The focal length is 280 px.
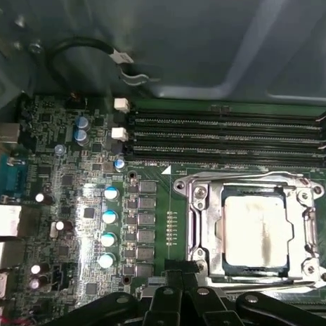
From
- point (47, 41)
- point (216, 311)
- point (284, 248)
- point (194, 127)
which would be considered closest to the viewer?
point (216, 311)

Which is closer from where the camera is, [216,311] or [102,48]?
[216,311]

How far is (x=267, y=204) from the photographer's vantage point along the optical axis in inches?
7.07

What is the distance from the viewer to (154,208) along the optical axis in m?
0.179

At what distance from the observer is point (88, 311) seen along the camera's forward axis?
9.8 centimetres

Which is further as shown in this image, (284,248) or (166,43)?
(284,248)

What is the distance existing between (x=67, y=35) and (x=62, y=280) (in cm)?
14.1

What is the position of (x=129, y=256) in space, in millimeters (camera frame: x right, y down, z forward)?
(-22, 60, 176)

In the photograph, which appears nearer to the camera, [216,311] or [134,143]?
[216,311]

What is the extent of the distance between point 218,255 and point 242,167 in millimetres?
62

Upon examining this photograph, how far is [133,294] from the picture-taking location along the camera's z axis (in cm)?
17.2

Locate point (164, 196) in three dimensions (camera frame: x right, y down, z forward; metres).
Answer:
(0.001, 0.022, 0.187)

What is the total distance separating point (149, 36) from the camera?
148 millimetres

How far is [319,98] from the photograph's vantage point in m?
0.199

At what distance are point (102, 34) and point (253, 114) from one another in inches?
4.57

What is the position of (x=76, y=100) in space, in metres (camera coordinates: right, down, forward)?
(-0.059, -0.043, 0.190)

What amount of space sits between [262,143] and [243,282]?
0.094 m

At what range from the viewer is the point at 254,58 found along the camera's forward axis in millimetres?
158

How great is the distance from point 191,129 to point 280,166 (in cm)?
6.7

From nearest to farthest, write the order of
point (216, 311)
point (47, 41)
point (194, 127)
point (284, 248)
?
point (216, 311) < point (47, 41) < point (284, 248) < point (194, 127)

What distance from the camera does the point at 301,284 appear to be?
0.173 metres

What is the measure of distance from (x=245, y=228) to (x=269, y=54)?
10.5cm

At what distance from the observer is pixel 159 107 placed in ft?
0.662
